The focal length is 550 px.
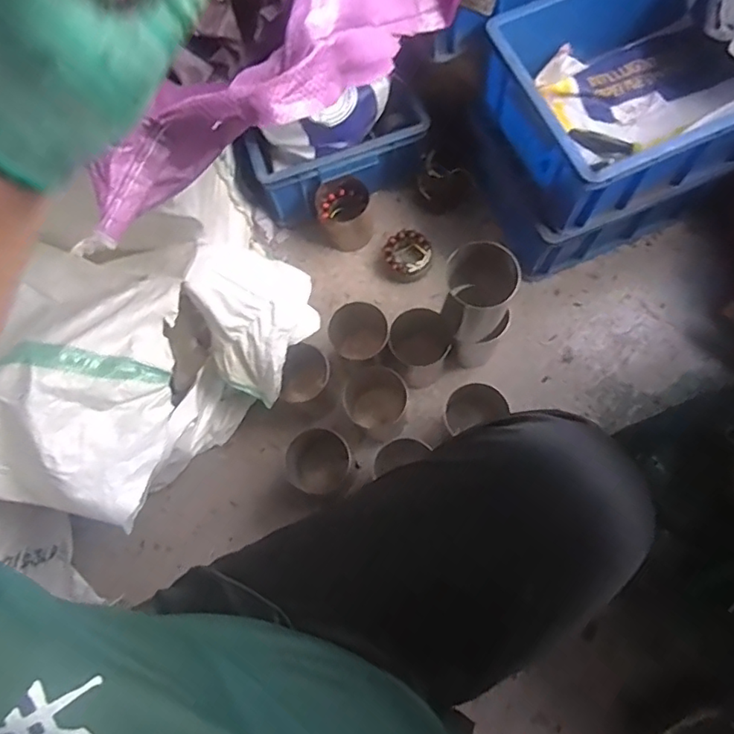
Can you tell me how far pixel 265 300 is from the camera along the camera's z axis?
74.9 cm

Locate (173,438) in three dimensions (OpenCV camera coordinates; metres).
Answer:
(-0.247, 0.092, 0.703)

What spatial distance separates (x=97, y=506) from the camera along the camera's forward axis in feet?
2.01

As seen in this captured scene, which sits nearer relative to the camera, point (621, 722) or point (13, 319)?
point (13, 319)

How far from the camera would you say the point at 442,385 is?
916 mm

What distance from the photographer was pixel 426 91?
0.92 meters

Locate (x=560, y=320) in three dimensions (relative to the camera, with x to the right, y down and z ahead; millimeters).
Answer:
(333, -80, 943)

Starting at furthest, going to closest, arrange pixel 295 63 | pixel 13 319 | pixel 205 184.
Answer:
pixel 205 184 → pixel 13 319 → pixel 295 63

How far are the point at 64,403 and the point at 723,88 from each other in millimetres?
1033

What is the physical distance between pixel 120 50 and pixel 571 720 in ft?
3.05

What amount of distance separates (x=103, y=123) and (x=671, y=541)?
865 millimetres

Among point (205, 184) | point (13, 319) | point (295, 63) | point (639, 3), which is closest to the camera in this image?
point (295, 63)

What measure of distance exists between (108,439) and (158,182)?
340mm

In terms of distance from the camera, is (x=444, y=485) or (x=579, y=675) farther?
(x=579, y=675)

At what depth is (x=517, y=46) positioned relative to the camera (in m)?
0.81

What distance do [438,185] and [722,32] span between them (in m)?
0.46

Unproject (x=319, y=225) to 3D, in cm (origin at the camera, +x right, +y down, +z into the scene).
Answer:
(-8.5, -25.4, 98.6)

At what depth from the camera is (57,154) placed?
0.26m

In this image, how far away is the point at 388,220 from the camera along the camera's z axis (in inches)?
40.24

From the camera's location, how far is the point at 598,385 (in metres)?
0.91

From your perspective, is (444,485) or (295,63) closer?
(295,63)

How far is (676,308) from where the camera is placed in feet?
3.08

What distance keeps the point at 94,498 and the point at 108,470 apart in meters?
0.03
